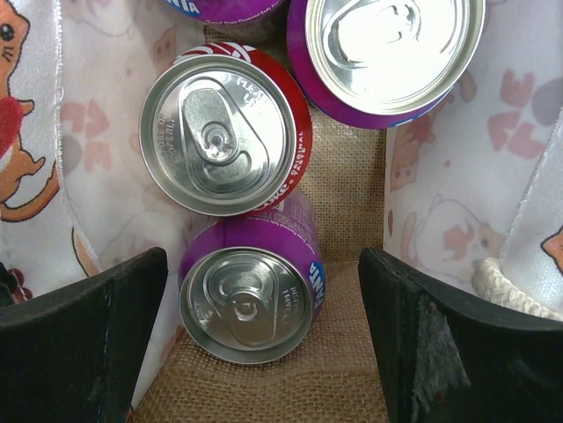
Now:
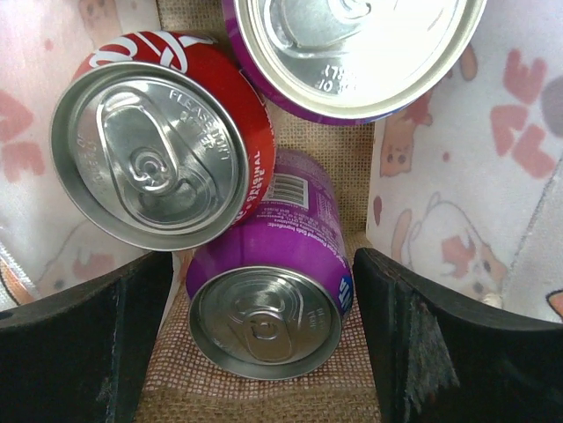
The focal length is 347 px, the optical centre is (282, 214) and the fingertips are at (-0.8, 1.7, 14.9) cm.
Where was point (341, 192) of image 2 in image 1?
[355, 215]
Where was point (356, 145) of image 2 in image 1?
[369, 173]
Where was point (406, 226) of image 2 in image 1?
[412, 227]
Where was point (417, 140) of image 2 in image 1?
[421, 155]
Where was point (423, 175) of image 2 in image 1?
[426, 182]
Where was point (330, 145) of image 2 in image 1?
[345, 172]
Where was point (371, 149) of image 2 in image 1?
[383, 174]
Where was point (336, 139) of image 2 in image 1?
[351, 167]
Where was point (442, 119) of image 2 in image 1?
[444, 135]
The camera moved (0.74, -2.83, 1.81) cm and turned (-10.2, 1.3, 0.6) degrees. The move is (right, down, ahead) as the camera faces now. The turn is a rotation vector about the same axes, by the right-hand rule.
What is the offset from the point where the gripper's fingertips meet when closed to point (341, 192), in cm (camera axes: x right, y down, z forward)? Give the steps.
In image 1: (355, 215)
Lens distortion: small
Corrected for the turn = (355, 215) rotated by (10.2, -1.3, -0.6) degrees = (348, 152)
Disparity in y = 152 - 192 = -40 px
Pixels from centre = 152 - 214 = -62 px
Depth = (focal length × move down - pixels from centre × move ahead) / disparity = (347 × (-2.83) - (-62) × 1.81) / (-40) = (-982.01 - (-112.22)) / (-40) = -869.79 / (-40) = 21.7 cm
Right of the camera = (x - centre x) × depth / focal length = (341 - 282) × 21.7 / 347 = 3.7 cm
Down from the camera = (y - centre y) × depth / focal length = (192 - 214) × 21.7 / 347 = -1.4 cm
Offset = (right, down, depth) - fingertips = (3.7, -1.4, 21.7) - (-0.8, 1.7, 14.9) = (4.5, -3.1, 6.8) cm
Between the fingers? no
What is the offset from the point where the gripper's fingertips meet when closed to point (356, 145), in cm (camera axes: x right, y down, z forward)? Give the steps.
In image 1: (369, 173)
Lens distortion: small
Corrected for the turn = (369, 173) rotated by (10.2, -1.3, -0.6) degrees = (363, 108)
Disparity in y = 108 - 145 = -37 px
Pixels from centre = 108 - 214 = -106 px
Depth = (focal length × move down - pixels from centre × move ahead) / disparity = (347 × (-2.83) - (-106) × 1.81) / (-37) = (-982.01 - (-191.86)) / (-37) = -790.15 / (-37) = 21.4 cm
Right of the camera = (x - centre x) × depth / focal length = (356 - 282) × 21.4 / 347 = 4.6 cm
Down from the camera = (y - centre y) × depth / focal length = (145 - 214) × 21.4 / 347 = -4.3 cm
Offset = (right, down, depth) - fingertips = (4.6, -4.3, 21.4) - (-0.8, 1.7, 14.9) = (5.4, -6.0, 6.5) cm
Between the fingers? no
